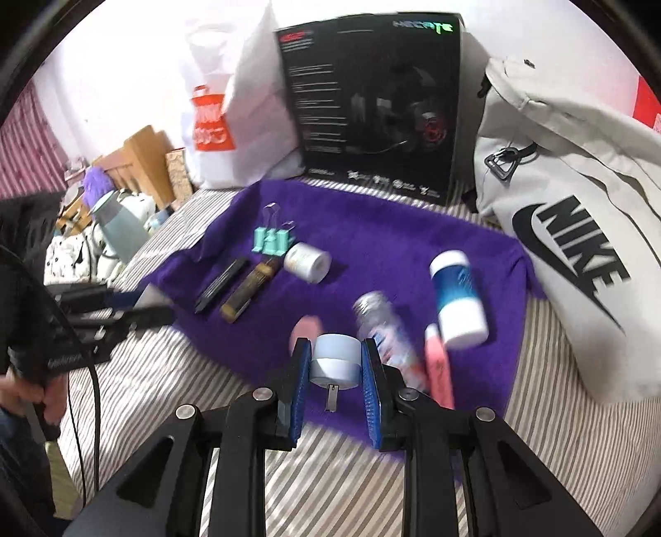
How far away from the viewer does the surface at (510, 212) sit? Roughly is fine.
It's about 20 cm away.
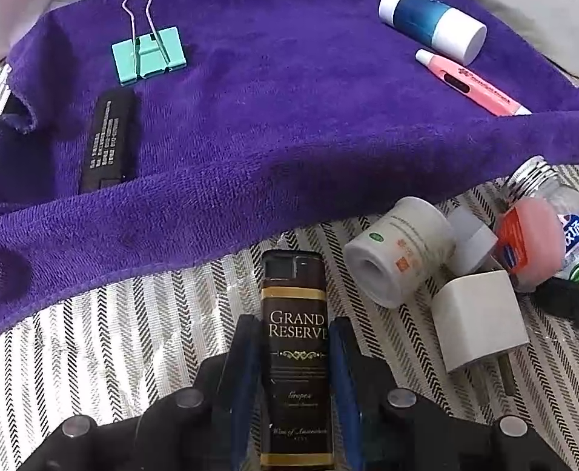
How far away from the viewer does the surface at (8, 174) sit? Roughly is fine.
It's about 12 cm away.
